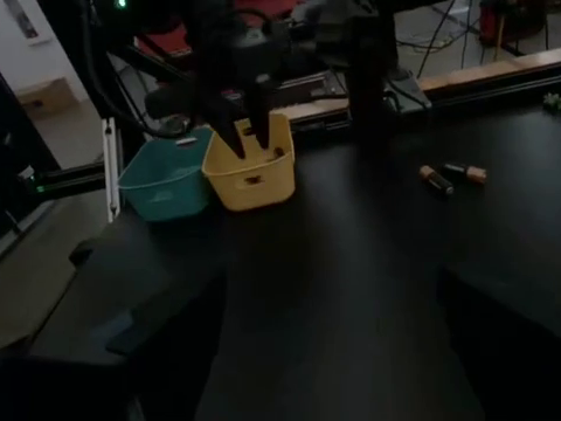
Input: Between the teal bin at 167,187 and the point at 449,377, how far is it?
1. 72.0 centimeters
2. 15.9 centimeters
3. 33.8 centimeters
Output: 3
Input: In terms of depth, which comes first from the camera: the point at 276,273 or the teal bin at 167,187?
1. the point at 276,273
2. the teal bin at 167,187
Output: 1
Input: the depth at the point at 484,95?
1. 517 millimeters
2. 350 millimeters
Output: 1
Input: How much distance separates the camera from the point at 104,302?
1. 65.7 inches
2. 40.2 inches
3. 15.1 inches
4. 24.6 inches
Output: 3
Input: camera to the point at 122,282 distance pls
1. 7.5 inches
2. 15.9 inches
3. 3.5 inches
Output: 2
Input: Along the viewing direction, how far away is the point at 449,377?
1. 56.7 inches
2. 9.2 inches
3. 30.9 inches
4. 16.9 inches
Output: 2
